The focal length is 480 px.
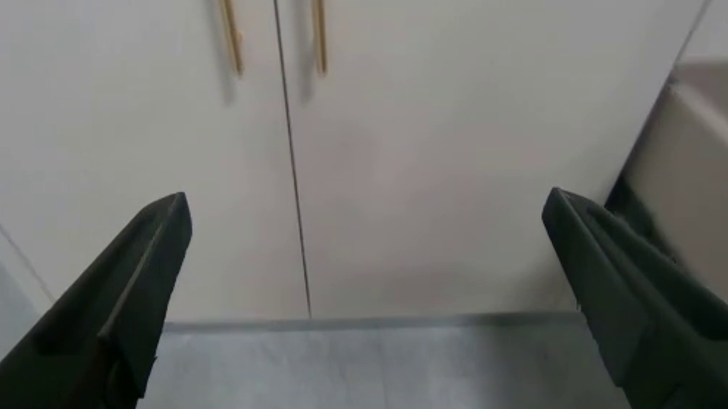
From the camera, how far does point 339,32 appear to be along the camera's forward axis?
43.8 centimetres

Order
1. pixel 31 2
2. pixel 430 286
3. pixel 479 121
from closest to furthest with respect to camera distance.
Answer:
1. pixel 31 2
2. pixel 479 121
3. pixel 430 286

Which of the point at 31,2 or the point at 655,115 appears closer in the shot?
the point at 31,2

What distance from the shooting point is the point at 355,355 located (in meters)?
0.79

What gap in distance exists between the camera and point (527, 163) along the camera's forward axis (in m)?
0.56

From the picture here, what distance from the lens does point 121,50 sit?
0.43 m

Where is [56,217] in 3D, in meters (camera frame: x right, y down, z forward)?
(-0.379, 0.016, 0.555)

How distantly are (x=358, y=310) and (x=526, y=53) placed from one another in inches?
17.13

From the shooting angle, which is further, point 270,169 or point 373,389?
point 373,389

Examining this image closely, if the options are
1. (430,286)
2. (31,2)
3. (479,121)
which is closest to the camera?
(31,2)

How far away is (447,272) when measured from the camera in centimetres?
68.5

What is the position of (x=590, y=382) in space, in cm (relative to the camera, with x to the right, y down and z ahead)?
(37.4, 29.5, 79.0)

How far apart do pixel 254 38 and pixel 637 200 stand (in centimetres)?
50.0

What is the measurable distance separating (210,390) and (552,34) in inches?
27.11

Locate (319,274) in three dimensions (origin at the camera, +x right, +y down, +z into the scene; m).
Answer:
(-0.064, 0.098, 0.659)

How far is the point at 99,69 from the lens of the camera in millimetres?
440

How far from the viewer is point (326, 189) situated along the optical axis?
0.56 meters

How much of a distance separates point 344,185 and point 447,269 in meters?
0.22

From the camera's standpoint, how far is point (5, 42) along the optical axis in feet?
1.37

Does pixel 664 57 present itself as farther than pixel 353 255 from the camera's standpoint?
No

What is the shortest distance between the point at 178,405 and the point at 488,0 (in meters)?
0.71

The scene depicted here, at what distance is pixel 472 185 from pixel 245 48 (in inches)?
11.90

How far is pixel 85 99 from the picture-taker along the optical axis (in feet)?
1.50
